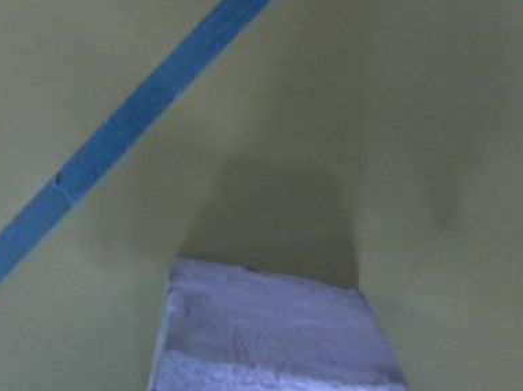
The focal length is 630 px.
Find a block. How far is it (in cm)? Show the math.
Location: (279, 383)
Endpoints: (151, 381), (403, 381)
Apparent span = 403 - 151 = 252 px
Actual span ~ 5.6 cm
Depth = focal length * actual span / apparent span = 630 * 5.6 / 252 = 14.0 cm
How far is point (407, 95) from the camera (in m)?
0.19
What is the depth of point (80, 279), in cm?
18.9
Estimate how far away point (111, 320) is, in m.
0.19
